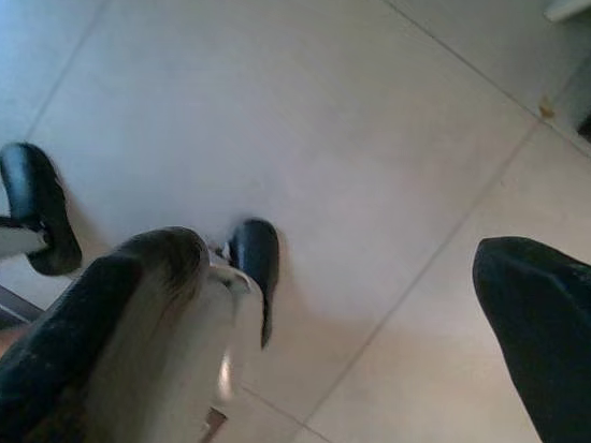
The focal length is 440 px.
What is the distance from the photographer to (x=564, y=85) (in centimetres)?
60.7

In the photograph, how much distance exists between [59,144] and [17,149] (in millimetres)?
54

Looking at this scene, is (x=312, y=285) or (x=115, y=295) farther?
(x=312, y=285)

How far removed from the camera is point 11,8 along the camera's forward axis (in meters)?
0.58

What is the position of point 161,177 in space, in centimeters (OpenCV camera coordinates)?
(-19.1, -6.3, 62.0)

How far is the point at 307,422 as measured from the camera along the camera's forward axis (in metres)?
0.69

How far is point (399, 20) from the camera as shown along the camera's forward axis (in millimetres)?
588

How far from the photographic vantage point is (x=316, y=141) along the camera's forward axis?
0.61 m

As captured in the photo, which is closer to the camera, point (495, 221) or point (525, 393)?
point (525, 393)

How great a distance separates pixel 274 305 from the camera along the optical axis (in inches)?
25.50

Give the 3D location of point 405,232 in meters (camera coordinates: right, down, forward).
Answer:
(0.161, 0.016, 0.639)

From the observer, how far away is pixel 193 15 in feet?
1.90

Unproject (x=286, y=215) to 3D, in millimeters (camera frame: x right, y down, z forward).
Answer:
(-14, -9, 629)

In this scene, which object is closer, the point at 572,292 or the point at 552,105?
the point at 572,292

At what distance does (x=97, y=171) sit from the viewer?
24.38 inches

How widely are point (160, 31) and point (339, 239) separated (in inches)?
14.87

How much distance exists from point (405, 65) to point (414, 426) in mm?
549

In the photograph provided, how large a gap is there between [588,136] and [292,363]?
0.53 metres

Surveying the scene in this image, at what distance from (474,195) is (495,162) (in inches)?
2.17

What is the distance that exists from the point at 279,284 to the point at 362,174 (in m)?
0.20

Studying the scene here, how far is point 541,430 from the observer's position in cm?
7.8
